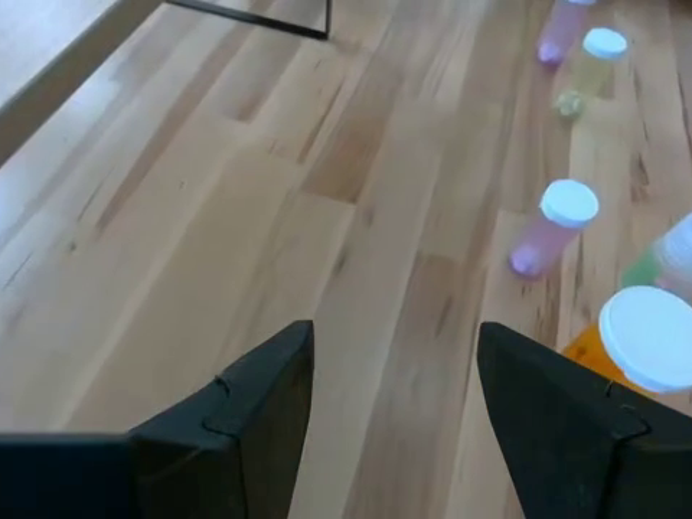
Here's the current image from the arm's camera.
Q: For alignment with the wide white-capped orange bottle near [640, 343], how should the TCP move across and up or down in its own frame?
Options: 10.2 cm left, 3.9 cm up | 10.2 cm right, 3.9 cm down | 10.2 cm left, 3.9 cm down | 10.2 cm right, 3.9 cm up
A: 10.2 cm right, 3.9 cm down
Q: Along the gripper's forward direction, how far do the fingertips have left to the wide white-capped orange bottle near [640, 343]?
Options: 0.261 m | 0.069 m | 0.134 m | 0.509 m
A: 0.069 m
